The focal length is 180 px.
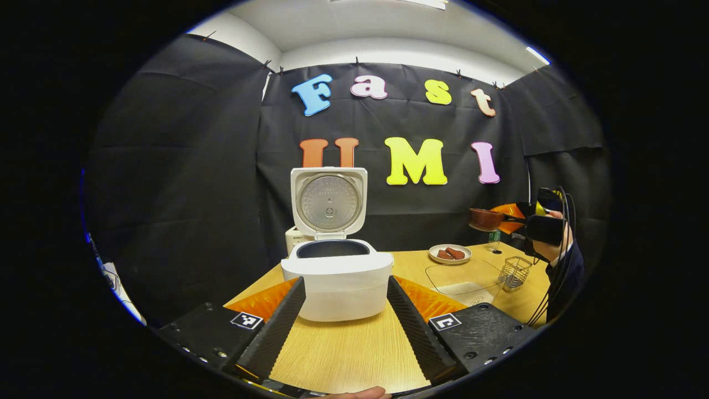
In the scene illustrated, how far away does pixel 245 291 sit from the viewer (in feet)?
1.225

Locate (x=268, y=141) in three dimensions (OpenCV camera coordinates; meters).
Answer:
(-0.483, -0.392, 0.851)

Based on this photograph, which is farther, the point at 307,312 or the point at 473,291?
the point at 473,291

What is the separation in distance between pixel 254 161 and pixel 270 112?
1.212 feet

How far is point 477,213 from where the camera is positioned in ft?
1.022

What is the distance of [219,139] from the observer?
593 mm

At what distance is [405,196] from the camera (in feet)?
2.957

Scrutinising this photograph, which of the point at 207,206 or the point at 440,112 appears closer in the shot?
the point at 207,206

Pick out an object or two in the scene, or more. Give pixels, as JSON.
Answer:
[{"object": "chopstick holder", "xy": [514, 272]}]

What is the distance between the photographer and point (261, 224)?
0.841 metres

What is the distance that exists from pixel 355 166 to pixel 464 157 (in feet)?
2.132

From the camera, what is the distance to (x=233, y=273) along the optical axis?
0.638m

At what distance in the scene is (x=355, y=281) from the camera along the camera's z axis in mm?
279

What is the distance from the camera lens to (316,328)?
27.8cm

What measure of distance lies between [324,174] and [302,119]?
24.89 inches

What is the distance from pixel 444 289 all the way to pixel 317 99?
1199 millimetres

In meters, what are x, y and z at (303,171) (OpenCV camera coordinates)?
(-0.145, -0.100, 0.478)

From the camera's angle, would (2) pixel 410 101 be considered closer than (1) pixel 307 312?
No
